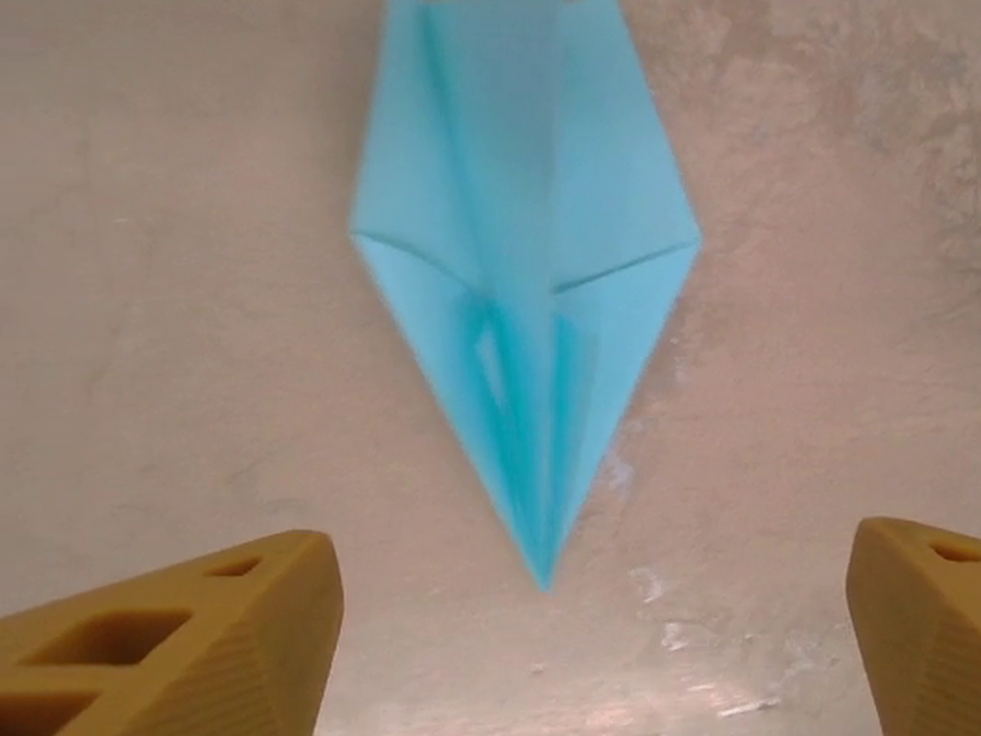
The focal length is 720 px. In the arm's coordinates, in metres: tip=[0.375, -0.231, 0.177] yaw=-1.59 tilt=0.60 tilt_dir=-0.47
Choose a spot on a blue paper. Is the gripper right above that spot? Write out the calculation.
Blue paper: at (525, 232)
Spot straight below the gripper: (458, 435)
Error right in the image ≈ 0.019 m
Error up in the image ≈ 0.064 m
Image right, in the arm's axes = (cos(yaw), sin(yaw)) = (cos(-1.59), sin(-1.59)) = (-0.019, -1.000)
Image up, in the arm's axes = (-sin(yaw), cos(yaw)) = (1.000, -0.019)
Move = error right · image right + error up · image up = 0.019 · (-0.019, -1.000) + 0.064 · (1.000, -0.019) = (0.064, -0.020) m
New position = tip + move = (0.375, -0.231) + (0.064, -0.020) = (0.439, -0.251) m
Distance to move = √(0.064² + (-0.020)²) = 0.067 m
Lined up (within 0.02 m)? 0.067 ≥ 0.02, so no
